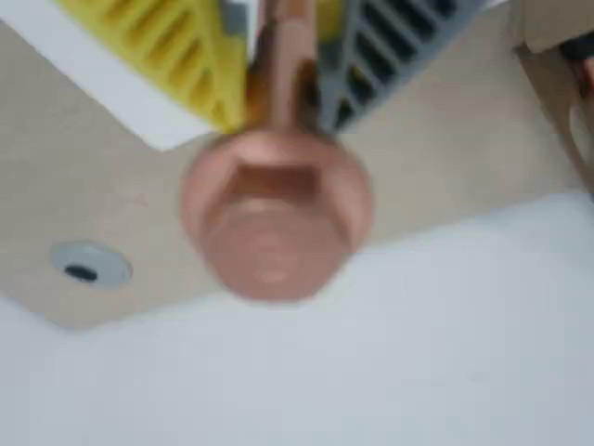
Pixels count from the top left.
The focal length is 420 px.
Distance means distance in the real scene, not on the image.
Query: So how far is point <580, 187> from point <471, 152>?
Result: ~0.10 m
Query: What's the z-distance of point <580, 187> from the camera?
Result: Approximately 0.34 m.
Query: Can you tell if point <468, 393> is more than 0.6 m away from the camera? Yes or no?
Result: No
Query: what is distance of point <393, 306> to the camera
Result: The depth is 0.38 m.
Query: Distance of point <471, 152> from the lens?
Result: The depth is 0.32 m.
Query: Depth of point <460, 263> from the viewer?
Result: It's roughly 0.36 m from the lens.
Query: Is the gap between the camera and point <387, 221> smaller than 0.7 m? Yes or no?
Result: Yes
Query: Give me the depth of point <432, 166>.
Result: 0.33 m.
